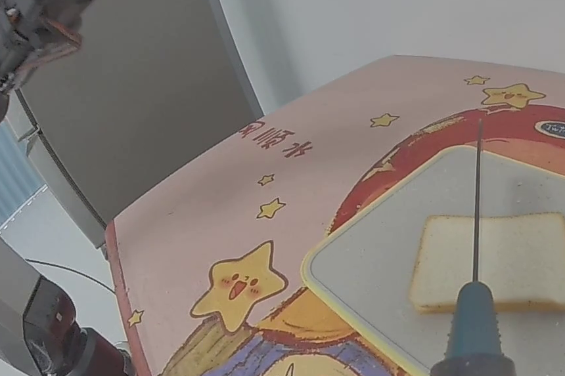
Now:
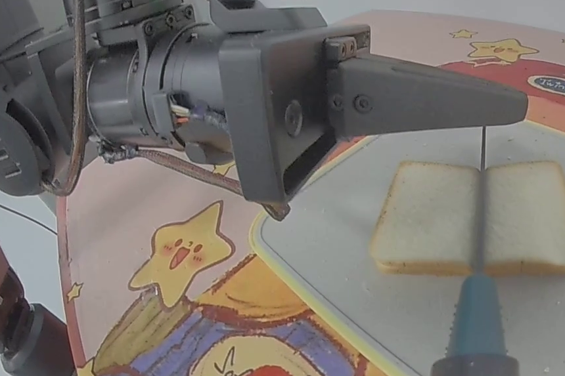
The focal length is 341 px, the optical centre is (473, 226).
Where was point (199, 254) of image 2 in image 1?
[255, 287]
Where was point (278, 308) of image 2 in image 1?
[329, 332]
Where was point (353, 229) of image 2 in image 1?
[389, 266]
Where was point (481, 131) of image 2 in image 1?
[495, 181]
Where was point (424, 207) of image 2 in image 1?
[447, 248]
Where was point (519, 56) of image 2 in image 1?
[527, 102]
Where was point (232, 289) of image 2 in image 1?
[289, 317]
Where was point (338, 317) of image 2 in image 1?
[380, 338]
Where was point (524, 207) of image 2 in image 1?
[529, 246]
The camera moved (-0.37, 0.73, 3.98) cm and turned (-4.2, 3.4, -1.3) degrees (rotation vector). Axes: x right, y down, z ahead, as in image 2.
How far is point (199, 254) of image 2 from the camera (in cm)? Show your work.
Match in image 1: (255, 287)
Lens distortion: too large to triangulate
Depth by eye ~ 17.7 cm
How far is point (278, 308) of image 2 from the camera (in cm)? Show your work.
Match in image 1: (329, 332)
Lens distortion: too large to triangulate
Depth by eye ~ 15.1 cm
